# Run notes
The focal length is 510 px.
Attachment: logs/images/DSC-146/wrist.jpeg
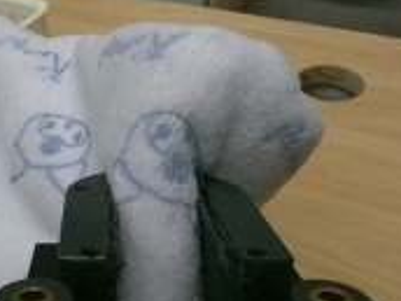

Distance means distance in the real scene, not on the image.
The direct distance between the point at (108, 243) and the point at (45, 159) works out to 5 centimeters.
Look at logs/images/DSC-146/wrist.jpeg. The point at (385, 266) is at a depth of 28 centimeters.
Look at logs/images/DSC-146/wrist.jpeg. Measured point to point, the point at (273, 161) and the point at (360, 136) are 27 centimeters apart.
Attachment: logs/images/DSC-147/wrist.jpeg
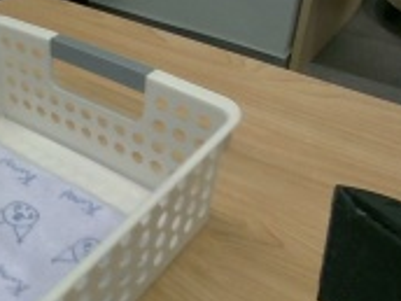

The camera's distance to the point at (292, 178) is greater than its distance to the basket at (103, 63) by 5 centimeters.
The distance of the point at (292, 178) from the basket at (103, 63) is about 15 centimeters.
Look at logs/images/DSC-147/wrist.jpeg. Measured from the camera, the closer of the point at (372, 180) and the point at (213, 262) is the point at (213, 262).
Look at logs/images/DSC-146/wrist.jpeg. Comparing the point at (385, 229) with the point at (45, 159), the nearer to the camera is the point at (45, 159).
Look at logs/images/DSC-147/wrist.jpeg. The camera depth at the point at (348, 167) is 38 centimeters.
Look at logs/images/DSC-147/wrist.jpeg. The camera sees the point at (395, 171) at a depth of 37 centimeters.
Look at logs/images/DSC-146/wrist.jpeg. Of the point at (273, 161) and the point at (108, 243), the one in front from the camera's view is the point at (108, 243).
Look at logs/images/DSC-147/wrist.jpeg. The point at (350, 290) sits 9 centimeters from the camera.
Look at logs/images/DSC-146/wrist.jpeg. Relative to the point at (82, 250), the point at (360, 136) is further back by 29 centimeters.
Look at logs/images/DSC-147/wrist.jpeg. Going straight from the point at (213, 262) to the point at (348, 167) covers 13 centimeters.
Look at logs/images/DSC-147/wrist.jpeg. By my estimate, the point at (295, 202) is 34 centimeters from the camera.
